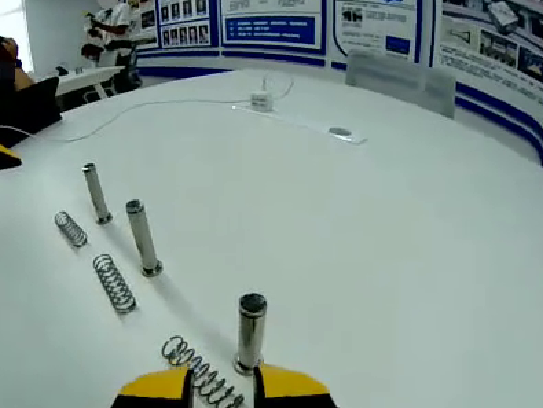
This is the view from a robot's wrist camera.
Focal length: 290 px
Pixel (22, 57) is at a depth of 257.5 cm.
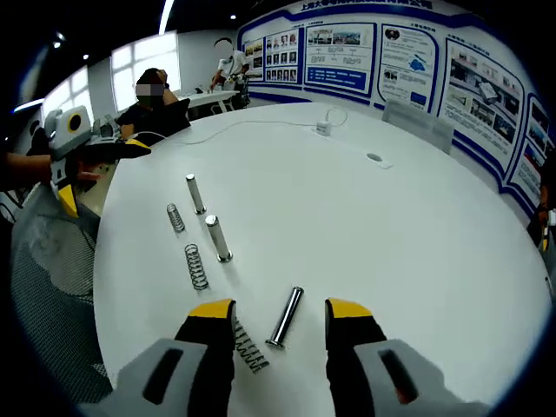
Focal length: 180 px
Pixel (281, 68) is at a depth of 248.9 cm.
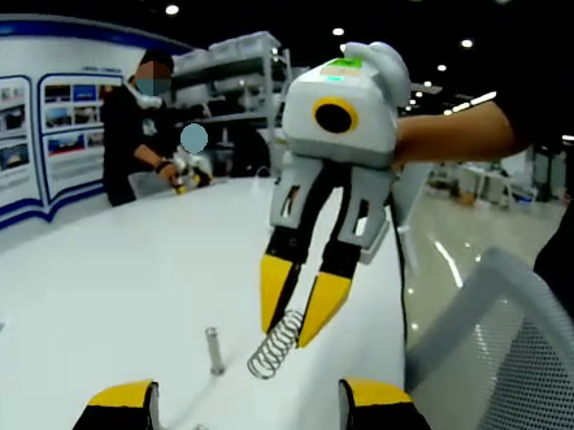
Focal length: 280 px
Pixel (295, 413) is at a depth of 20.6 cm.
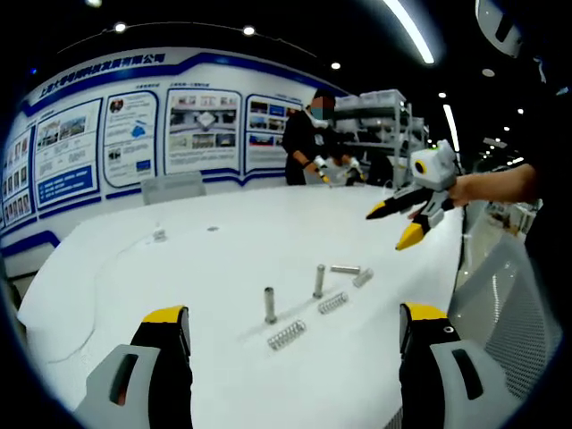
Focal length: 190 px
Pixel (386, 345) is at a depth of 18.1 cm.
